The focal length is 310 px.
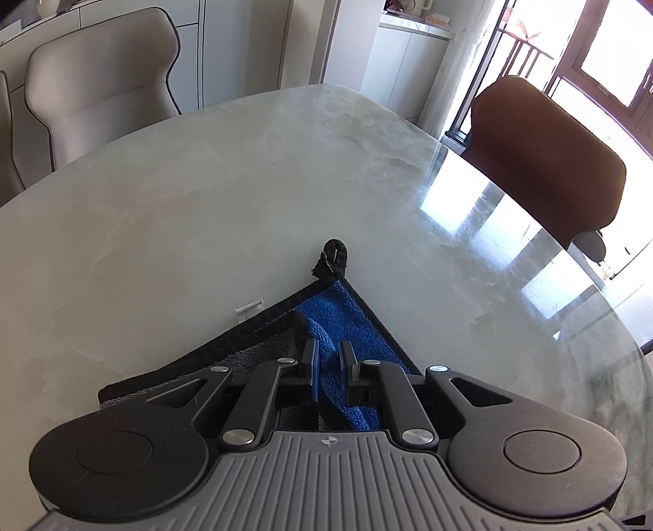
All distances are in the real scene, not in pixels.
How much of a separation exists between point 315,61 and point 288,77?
19.3 centimetres

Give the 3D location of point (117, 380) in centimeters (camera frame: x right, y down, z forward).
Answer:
(-13.7, 6.6, 15.3)

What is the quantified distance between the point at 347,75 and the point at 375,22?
0.274 m

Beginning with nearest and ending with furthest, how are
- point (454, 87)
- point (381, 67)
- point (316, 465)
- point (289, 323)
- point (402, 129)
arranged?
point (316, 465), point (289, 323), point (402, 129), point (381, 67), point (454, 87)

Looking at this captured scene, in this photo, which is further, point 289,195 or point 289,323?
point 289,195

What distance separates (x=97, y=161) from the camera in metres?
0.260

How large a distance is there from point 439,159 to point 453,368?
30.1cm

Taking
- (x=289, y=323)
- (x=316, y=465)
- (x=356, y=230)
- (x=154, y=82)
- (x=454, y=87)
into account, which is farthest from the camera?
(x=454, y=87)

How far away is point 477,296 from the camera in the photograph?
255 mm

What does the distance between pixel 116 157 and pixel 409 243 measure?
1.116ft

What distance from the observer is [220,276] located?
0.699 feet

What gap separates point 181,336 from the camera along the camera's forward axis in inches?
7.13

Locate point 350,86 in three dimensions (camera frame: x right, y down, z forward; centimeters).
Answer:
(9.2, -81.3, 109.5)

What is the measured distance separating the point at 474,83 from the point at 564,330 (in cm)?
210.1

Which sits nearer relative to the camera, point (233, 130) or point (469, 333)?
point (469, 333)

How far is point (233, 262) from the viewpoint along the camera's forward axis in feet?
0.729

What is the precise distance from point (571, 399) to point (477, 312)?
145 millimetres

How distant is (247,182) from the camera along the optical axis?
0.277 m

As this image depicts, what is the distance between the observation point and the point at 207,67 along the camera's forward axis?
0.873 m

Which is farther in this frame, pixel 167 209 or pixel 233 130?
pixel 233 130

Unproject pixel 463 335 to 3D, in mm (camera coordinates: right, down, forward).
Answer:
(111, 47, 229)

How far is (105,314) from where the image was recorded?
17.4 cm

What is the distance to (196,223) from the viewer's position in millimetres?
237
